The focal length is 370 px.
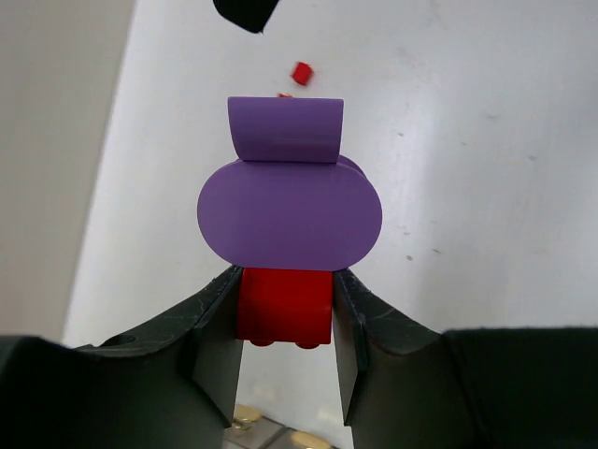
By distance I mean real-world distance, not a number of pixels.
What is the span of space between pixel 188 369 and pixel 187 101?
50.5 centimetres

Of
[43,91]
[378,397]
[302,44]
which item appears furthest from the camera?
[43,91]

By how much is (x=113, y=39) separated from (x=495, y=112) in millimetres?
552

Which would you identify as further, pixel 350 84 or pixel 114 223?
pixel 114 223

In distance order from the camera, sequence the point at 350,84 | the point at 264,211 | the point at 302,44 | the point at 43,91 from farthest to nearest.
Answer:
the point at 43,91 → the point at 302,44 → the point at 350,84 → the point at 264,211

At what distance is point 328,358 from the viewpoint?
0.39 m

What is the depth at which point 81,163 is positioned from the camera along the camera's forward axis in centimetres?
54.5

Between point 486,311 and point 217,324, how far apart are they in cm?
31.3

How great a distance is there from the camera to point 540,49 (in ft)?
1.12

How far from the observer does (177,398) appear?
2.63 inches

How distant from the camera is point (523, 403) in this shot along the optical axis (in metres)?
0.03

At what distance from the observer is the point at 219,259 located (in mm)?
461

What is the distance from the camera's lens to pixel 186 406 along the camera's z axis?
0.235 feet

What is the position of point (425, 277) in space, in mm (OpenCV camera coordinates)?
(122, 47, 361)

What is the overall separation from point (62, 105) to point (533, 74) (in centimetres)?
57.9

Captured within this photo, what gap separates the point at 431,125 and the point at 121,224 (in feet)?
1.46

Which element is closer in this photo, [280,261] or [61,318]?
[280,261]

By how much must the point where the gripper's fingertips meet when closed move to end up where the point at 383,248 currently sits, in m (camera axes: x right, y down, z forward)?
(0.091, 0.003, 0.231)

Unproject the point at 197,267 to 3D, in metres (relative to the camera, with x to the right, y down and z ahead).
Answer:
(-0.135, 0.048, 0.473)

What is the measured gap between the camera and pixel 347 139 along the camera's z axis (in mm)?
410

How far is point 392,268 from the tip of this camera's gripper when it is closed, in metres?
0.25

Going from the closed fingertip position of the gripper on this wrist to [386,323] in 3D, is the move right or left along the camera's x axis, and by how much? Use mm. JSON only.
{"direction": "right", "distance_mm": 25}

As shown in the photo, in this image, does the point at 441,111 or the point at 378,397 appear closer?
the point at 378,397

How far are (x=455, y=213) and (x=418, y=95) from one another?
0.13 metres

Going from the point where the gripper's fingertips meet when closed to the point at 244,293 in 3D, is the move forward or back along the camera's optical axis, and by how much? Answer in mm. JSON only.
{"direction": "back", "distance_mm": 21}

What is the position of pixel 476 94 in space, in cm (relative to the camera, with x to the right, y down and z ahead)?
(17.4, -13.4, 35.9)

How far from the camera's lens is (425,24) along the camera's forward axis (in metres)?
0.39
